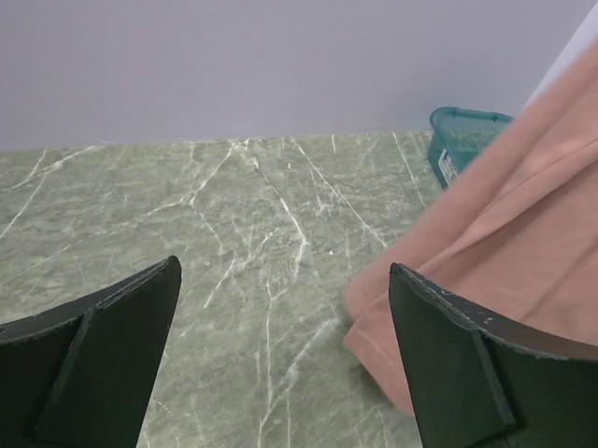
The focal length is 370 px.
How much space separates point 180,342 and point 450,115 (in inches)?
26.34

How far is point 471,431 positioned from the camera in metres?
0.079

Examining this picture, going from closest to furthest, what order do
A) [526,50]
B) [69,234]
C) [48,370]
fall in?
[48,370], [69,234], [526,50]

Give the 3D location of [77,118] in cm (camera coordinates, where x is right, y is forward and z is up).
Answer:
(-34.7, 56.9, 17.0)

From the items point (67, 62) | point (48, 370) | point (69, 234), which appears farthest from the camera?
point (67, 62)

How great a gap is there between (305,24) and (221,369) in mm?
521

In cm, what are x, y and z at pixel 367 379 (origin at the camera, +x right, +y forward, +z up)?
(8.1, 42.2, -17.7)

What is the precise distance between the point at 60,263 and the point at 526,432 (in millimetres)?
511

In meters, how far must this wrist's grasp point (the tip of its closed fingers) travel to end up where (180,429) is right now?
0.294

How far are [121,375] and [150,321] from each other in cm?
2.1

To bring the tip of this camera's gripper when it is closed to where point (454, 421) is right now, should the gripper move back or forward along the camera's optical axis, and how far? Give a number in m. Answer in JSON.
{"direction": "back", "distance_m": 0.063}

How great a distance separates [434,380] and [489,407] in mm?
29

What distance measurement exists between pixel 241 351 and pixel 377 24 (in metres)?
0.565

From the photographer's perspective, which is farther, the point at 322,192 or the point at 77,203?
the point at 322,192

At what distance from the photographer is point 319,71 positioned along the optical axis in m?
0.647

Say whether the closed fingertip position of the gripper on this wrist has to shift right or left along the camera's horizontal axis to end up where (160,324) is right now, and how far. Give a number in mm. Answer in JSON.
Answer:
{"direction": "left", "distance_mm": 43}

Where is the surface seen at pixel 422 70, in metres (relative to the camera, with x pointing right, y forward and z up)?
(0.246, 0.716, 0.308)

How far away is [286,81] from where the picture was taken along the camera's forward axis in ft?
2.101

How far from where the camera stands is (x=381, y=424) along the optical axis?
0.391m

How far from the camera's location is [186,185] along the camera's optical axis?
0.581m

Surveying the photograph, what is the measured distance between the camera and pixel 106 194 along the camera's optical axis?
0.536 metres

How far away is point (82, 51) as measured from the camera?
508 millimetres

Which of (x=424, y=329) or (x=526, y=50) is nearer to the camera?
(x=424, y=329)

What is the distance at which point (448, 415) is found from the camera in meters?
0.090

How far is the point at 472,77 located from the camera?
0.769 m

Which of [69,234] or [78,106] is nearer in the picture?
[69,234]

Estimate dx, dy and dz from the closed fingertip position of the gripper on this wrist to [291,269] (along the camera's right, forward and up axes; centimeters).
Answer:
(-0.2, 35.8, -4.2)
